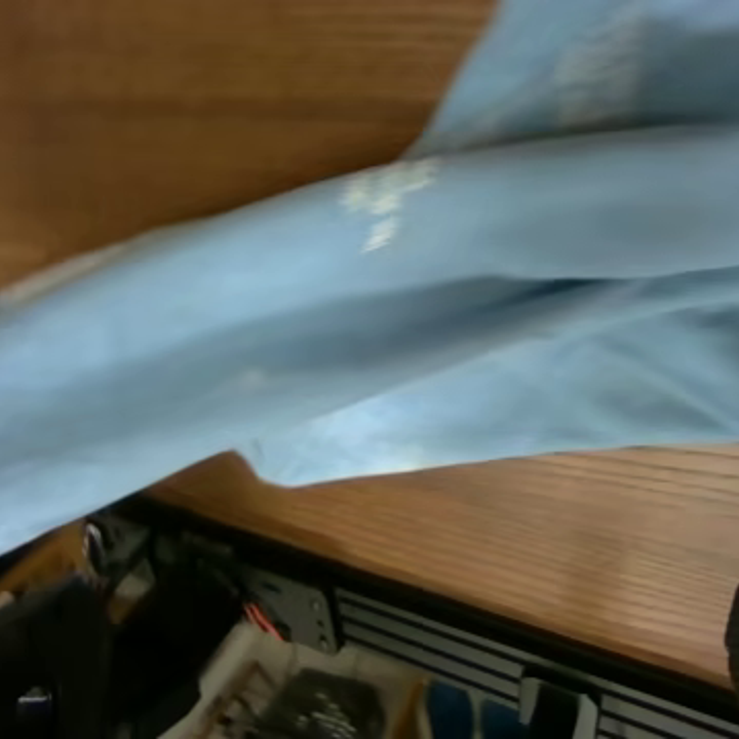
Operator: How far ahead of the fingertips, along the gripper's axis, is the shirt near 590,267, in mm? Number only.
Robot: 170
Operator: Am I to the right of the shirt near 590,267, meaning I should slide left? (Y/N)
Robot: N
